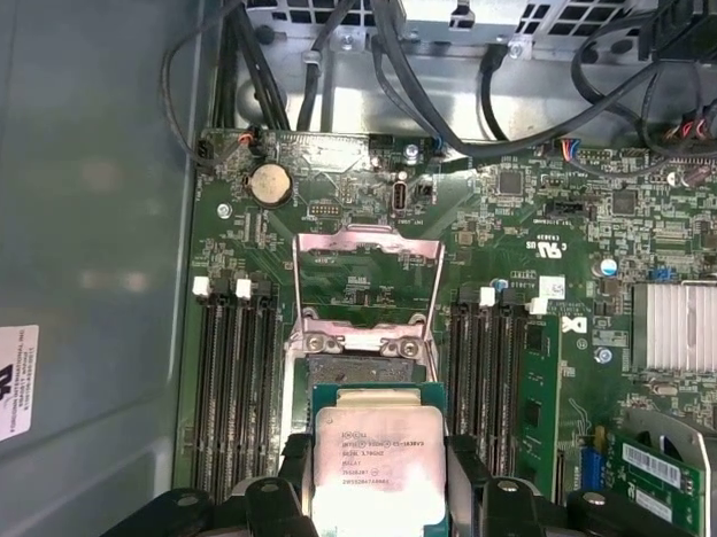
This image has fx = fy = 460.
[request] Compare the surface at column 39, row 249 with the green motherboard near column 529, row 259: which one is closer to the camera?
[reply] the surface at column 39, row 249
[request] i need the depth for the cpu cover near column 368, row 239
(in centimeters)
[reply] roughly 23.2 centimeters
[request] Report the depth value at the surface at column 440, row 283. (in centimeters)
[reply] roughly 23.1 centimeters
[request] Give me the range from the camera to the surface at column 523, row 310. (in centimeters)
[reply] roughly 22.0 centimeters
